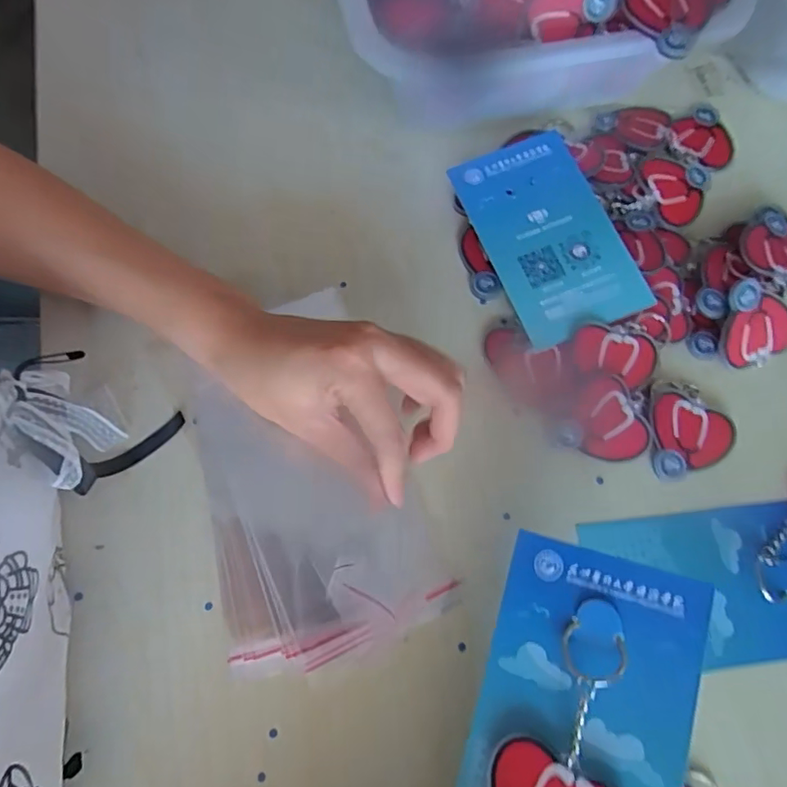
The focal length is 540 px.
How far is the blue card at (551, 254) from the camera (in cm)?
33.7
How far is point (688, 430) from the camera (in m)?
0.31
